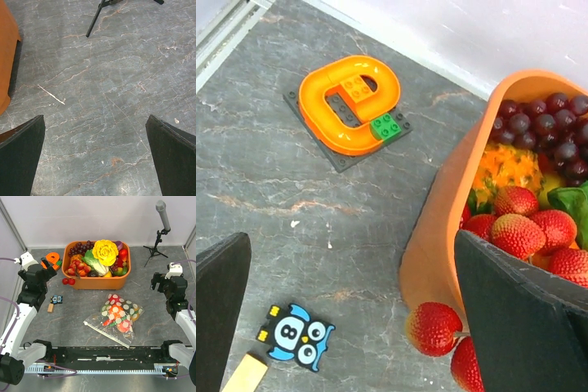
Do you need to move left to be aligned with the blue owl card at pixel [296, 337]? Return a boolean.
true

